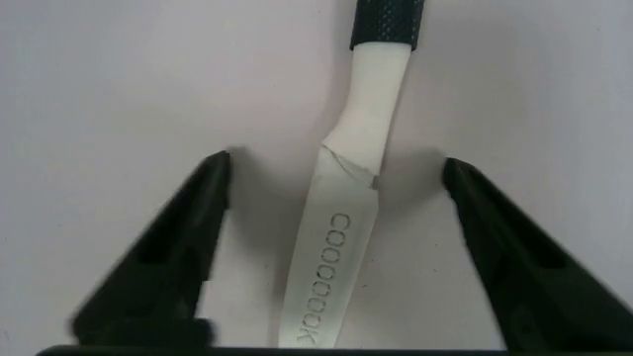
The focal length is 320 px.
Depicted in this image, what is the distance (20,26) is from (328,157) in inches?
5.83

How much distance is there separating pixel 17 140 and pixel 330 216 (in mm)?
146

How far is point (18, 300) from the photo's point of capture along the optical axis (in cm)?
15.3

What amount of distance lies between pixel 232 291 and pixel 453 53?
146 millimetres

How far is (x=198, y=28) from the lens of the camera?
0.14m

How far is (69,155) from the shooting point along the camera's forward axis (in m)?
0.15

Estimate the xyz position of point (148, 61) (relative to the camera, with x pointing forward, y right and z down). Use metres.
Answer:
(0.147, -0.076, -0.053)

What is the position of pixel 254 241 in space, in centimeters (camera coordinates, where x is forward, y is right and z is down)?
(15.5, -2.9, 3.1)

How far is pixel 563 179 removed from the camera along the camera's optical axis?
12.5 cm

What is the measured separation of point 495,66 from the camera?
0.405ft

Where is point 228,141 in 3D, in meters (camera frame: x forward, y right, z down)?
(0.152, -0.041, -0.017)

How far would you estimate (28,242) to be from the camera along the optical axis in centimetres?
15.1

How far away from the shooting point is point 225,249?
15.6cm

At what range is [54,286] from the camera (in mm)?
154

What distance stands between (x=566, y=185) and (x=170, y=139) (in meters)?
0.17

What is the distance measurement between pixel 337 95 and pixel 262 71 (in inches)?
1.41

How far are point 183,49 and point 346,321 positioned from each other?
0.15 m

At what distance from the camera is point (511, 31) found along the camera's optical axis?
0.12 m
